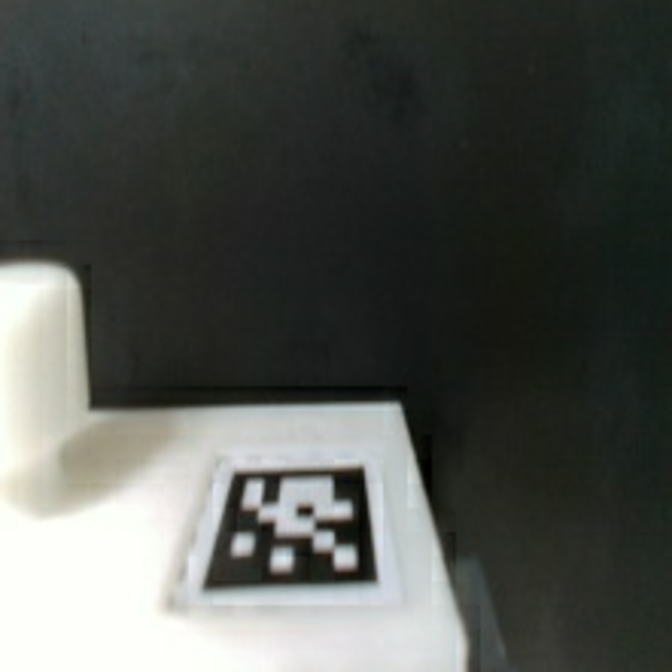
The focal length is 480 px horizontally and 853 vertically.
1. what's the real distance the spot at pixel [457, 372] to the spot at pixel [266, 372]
0.036 m
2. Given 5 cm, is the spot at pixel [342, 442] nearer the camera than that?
no
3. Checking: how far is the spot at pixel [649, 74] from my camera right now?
0.084 m
